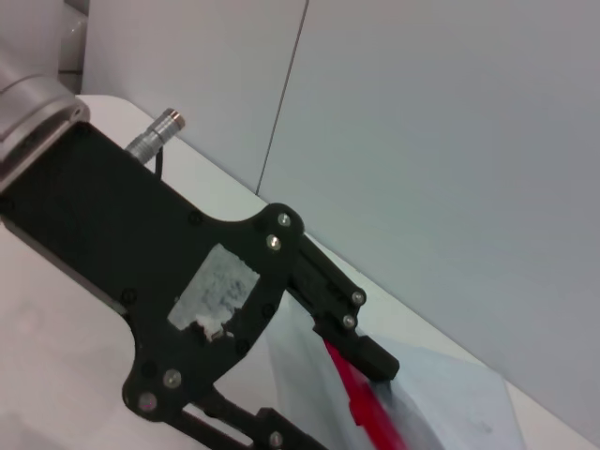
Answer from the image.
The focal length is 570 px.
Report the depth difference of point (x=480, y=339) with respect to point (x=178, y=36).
-8.4 inches
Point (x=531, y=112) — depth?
16.3 inches
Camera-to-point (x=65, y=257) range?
6.9 inches
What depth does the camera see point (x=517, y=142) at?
16.7 inches
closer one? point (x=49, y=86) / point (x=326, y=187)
Point (x=49, y=86)
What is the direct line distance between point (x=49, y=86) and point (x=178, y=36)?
21.2 inches
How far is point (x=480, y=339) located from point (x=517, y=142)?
6.5 inches
